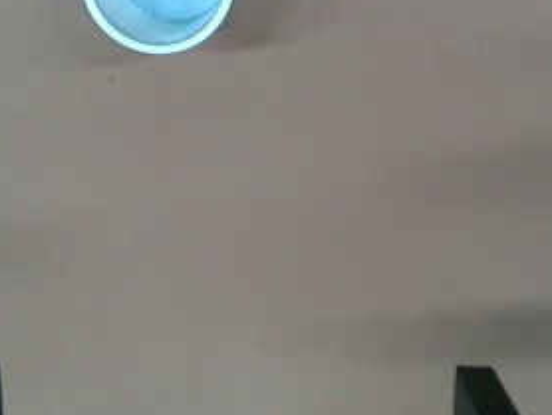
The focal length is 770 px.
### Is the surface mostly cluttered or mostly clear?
The surface is mostly clear.

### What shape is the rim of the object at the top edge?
The visible part of its rim is curved, as if it were round.

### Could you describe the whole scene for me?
The view looks down at a mostly bare, brownish-grey surface with a few soft shadows. A light blue, cup-like object with a pale rim is cut off by the top edge, and a dark gripper part shows at the bottom right.

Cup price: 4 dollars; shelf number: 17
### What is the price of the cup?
The cup's price is 4 dollars.

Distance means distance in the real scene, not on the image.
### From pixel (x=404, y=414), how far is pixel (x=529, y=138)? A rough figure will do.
10 inches.

